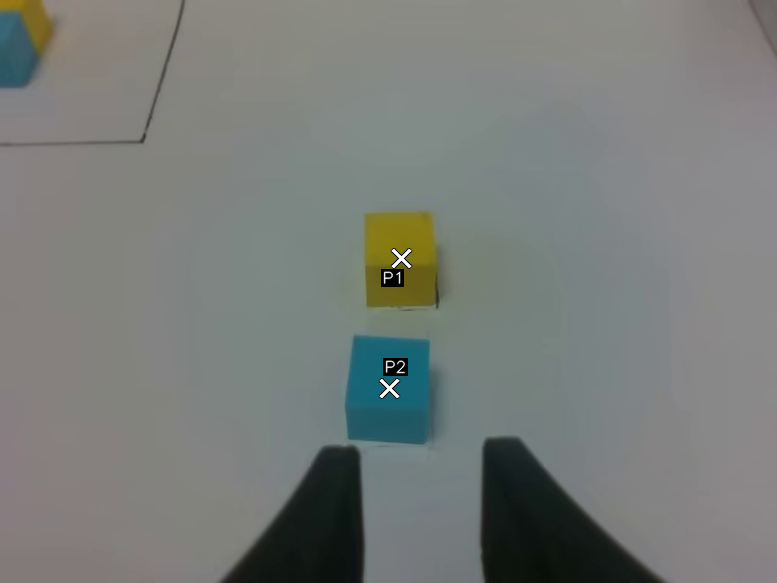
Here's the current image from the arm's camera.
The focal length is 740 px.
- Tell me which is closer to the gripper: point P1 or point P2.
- point P2
